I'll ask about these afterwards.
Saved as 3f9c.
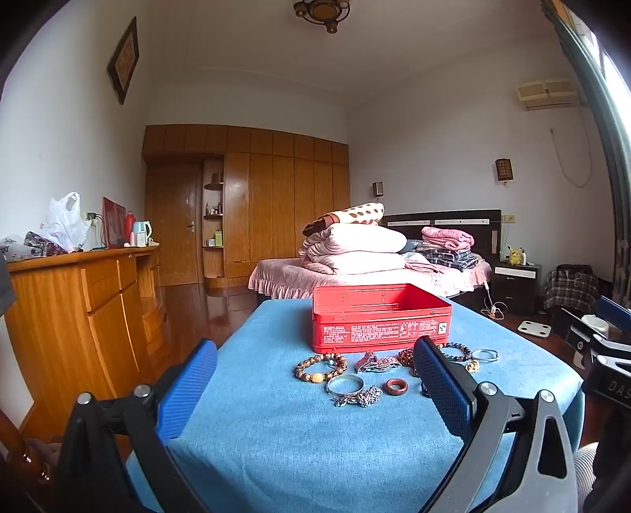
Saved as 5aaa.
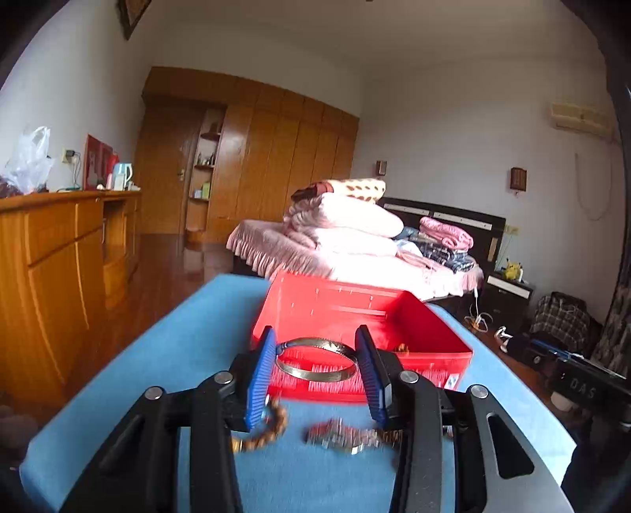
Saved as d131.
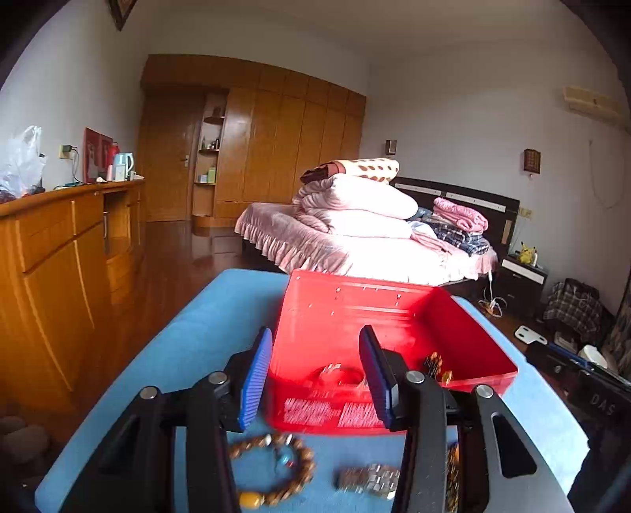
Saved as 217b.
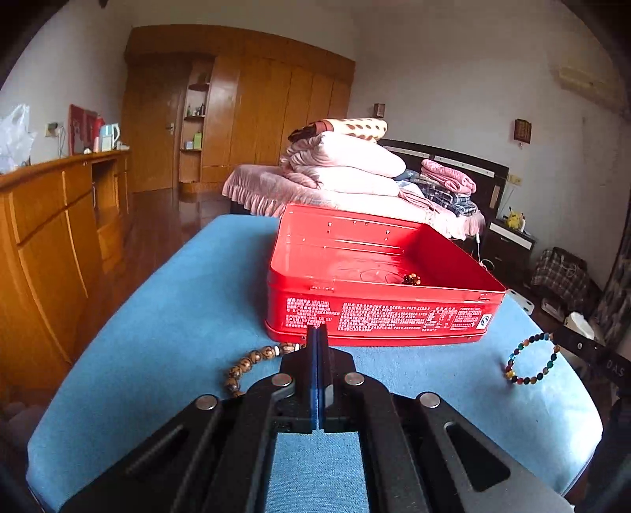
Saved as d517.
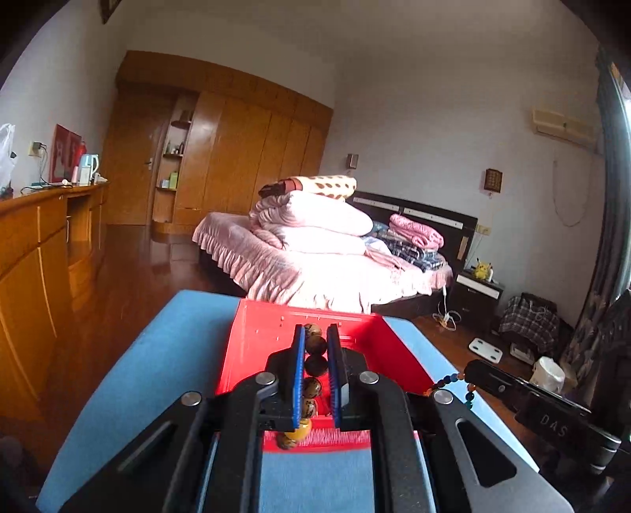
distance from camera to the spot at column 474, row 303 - 185.3cm
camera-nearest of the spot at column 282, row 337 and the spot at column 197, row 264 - the spot at column 282, row 337
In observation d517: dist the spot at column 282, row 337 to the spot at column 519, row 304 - 224.8cm
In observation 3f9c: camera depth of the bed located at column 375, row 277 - 142.8cm
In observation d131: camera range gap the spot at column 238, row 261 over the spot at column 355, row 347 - 187.3cm
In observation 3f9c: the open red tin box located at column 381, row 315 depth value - 36.9cm
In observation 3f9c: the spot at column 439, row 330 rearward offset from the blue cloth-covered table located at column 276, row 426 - 16.7cm
